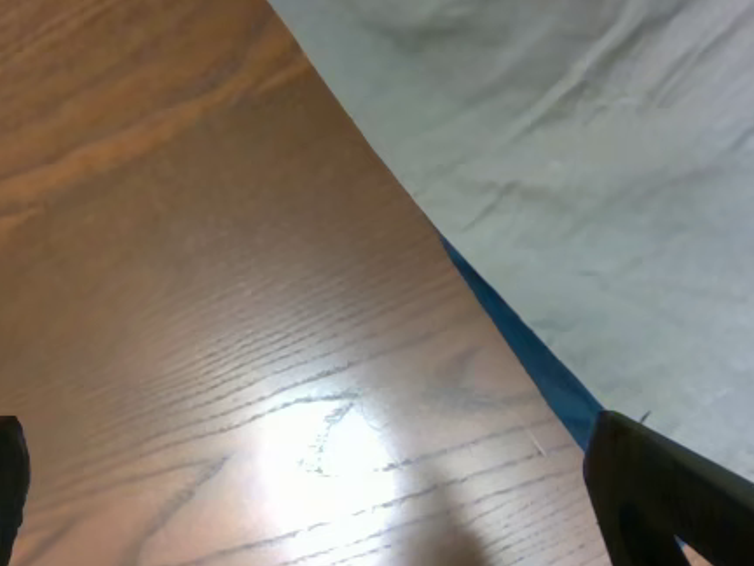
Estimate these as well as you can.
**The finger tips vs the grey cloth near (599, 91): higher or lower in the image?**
Lower.

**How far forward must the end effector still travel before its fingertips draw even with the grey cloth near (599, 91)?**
Around 22.9 centimetres.

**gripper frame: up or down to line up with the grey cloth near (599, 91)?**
Up.

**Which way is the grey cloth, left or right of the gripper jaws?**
Right.

